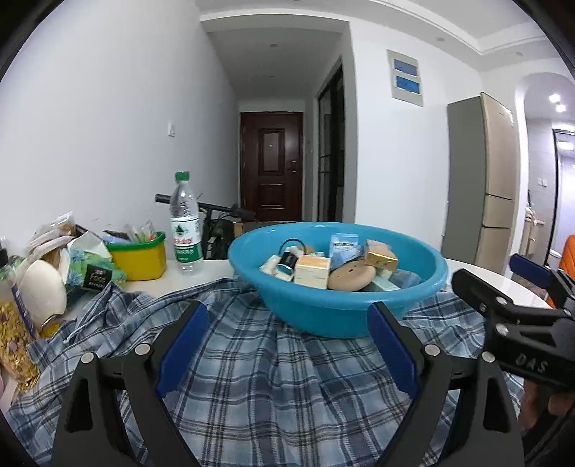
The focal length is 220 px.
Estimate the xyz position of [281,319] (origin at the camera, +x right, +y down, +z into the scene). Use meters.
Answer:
(-0.007, 0.101, 0.281)

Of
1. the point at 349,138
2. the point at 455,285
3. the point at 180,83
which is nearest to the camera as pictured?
the point at 455,285

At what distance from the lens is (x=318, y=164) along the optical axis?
311.7cm

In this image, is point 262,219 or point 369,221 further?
point 262,219

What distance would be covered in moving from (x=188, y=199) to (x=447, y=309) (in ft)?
1.72

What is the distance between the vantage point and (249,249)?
366mm

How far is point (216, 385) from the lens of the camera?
0.617 ft

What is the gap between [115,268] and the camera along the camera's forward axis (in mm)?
325

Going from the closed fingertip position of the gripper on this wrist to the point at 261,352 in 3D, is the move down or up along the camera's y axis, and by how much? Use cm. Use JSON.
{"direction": "down", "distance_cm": 9.2}

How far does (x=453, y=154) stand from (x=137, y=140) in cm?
227.0

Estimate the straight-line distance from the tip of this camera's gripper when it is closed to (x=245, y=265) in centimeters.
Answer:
14.1

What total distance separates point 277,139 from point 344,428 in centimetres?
427.5

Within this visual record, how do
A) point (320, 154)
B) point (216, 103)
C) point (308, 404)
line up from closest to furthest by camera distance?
point (308, 404)
point (216, 103)
point (320, 154)

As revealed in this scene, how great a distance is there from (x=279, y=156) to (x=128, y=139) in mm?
3511

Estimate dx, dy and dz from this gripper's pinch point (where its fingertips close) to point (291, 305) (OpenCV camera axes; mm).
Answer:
(5, 37, 114)

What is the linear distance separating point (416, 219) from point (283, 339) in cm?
179.8

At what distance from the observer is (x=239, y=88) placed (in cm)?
293.8

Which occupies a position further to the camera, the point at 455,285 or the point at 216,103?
the point at 216,103

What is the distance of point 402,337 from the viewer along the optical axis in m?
0.08

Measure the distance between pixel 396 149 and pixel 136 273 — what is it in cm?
177.9

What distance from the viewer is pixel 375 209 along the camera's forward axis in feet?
5.27

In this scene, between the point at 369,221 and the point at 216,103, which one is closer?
the point at 369,221

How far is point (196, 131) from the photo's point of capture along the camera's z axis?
1.56 meters

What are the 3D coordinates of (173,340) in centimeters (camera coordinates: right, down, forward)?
(-4.8, 4.1, 7.8)

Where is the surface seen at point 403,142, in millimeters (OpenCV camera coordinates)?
(924, -793, 1446)

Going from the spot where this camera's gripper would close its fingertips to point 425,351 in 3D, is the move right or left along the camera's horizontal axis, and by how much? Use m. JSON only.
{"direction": "right", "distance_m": 0.056}

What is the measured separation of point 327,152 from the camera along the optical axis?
2.70 meters
